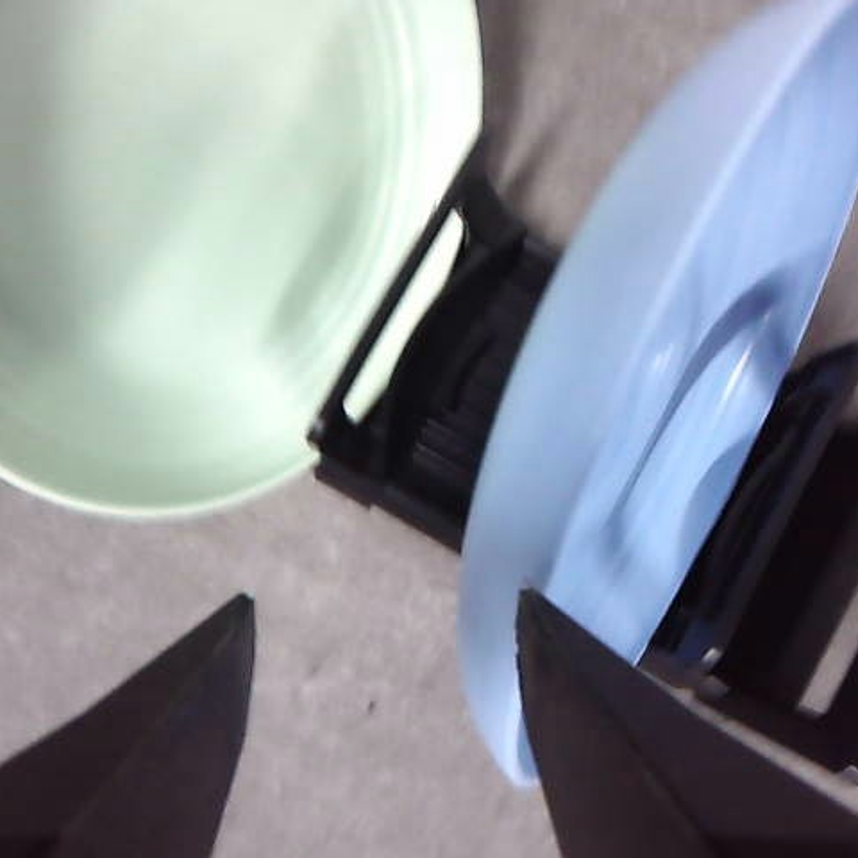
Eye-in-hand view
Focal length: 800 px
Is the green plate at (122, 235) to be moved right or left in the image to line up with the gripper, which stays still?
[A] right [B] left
A
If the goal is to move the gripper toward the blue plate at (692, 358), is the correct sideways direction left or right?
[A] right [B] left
A
